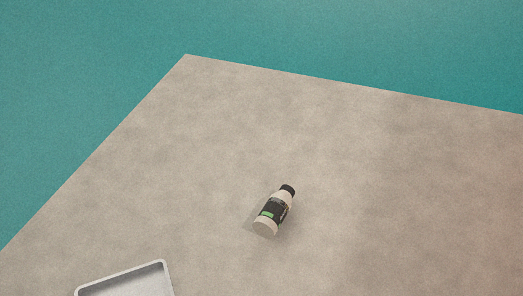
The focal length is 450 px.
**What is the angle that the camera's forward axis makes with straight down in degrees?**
~46 deg

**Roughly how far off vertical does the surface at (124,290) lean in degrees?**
~90 deg

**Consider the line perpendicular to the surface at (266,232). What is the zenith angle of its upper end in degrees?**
~90 deg

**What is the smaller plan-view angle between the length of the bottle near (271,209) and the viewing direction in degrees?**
~30 deg

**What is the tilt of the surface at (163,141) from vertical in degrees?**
~90 deg

